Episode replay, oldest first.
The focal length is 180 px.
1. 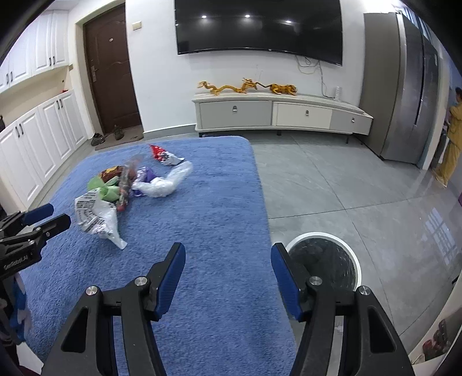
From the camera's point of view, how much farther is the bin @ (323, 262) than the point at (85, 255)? 11.6 in.
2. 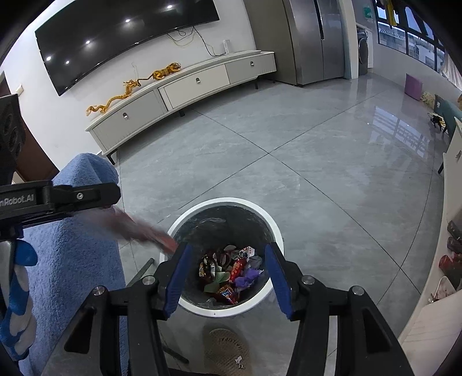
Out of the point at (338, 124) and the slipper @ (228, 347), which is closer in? The slipper @ (228, 347).
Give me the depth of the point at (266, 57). 50.3 in.
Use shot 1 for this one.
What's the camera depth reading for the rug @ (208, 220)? 10.2 in.
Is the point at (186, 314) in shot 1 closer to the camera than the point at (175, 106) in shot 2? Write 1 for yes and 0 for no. 1
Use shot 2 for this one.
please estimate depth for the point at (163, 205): 32.1 in.
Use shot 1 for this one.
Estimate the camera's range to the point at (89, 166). 16.8 in.
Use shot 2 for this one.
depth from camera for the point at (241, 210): 15.4 in.
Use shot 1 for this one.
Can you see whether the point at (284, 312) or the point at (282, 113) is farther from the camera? The point at (282, 113).
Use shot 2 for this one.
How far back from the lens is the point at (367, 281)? 15.9 in.
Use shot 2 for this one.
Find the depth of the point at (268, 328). 16.4 in.
